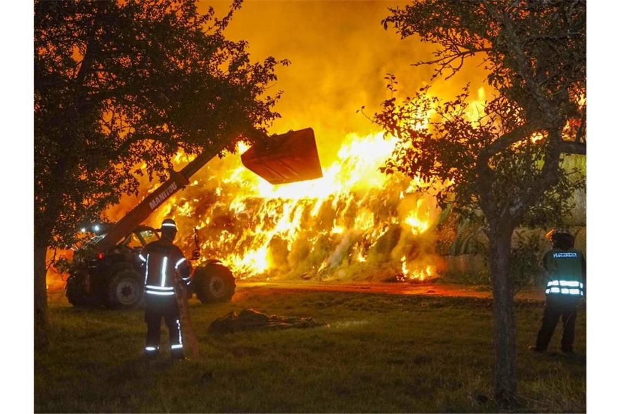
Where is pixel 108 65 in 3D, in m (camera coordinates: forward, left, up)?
(10.10, 3.56, 2.48)

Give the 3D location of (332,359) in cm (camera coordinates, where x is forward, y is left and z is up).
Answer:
(941, -36, -249)

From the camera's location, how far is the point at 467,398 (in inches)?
266

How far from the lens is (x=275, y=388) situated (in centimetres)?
744

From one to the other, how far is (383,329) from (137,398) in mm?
6561

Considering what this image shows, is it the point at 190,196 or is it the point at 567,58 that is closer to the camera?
the point at 567,58

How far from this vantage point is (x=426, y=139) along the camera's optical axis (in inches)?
271

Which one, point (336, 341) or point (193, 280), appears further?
point (193, 280)

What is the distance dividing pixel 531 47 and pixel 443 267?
21.9 metres

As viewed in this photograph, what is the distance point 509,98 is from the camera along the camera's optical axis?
6672 millimetres

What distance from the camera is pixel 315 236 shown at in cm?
3650

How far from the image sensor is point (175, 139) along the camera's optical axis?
11.0 metres

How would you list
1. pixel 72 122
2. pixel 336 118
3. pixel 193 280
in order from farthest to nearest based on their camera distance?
pixel 336 118, pixel 193 280, pixel 72 122

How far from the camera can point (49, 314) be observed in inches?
620

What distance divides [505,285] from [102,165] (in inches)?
293

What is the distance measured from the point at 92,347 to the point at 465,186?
25.3 feet

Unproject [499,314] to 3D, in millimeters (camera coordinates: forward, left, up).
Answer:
(6691, -2197, -1252)

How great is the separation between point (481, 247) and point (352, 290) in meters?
14.4

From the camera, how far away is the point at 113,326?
43.8ft

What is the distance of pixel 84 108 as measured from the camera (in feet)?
31.4

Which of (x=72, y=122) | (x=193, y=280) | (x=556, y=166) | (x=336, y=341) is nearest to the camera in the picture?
(x=556, y=166)

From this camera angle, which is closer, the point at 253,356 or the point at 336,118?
the point at 253,356

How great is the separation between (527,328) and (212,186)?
123ft
